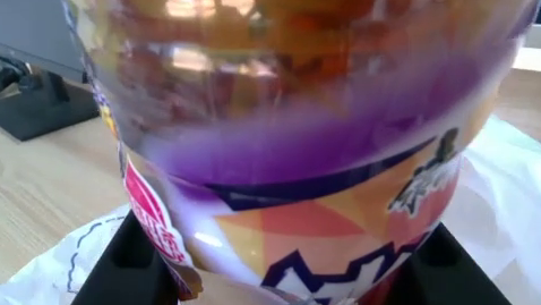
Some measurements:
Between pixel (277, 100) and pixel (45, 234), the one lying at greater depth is pixel (45, 234).
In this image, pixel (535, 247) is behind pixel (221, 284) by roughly 14 cm.
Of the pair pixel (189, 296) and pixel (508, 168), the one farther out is pixel (508, 168).
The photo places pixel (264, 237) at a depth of 6 cm.
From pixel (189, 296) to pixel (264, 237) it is 3 cm.
